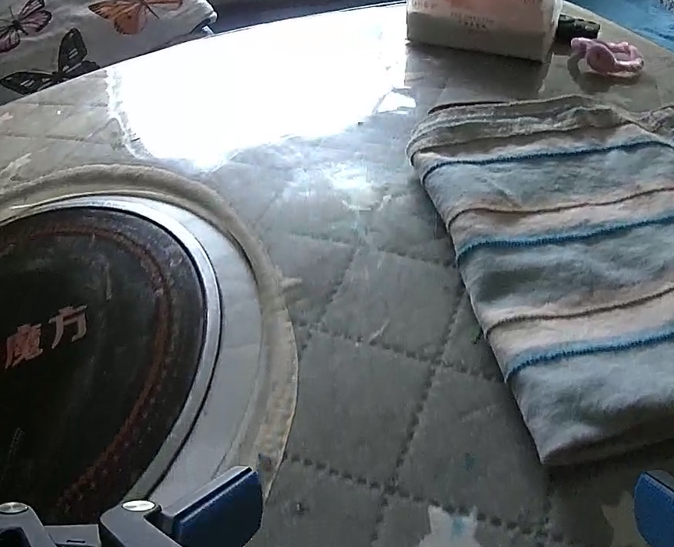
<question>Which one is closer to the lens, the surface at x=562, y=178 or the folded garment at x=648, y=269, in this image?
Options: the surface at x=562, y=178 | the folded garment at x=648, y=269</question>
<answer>the folded garment at x=648, y=269</answer>
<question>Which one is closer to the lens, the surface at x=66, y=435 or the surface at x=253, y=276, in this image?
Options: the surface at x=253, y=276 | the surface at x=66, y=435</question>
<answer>the surface at x=66, y=435</answer>
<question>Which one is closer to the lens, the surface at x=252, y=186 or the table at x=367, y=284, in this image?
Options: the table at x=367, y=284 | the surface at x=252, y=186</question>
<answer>the table at x=367, y=284</answer>
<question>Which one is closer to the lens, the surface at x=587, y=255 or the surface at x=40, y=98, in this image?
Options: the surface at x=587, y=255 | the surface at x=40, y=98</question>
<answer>the surface at x=587, y=255</answer>
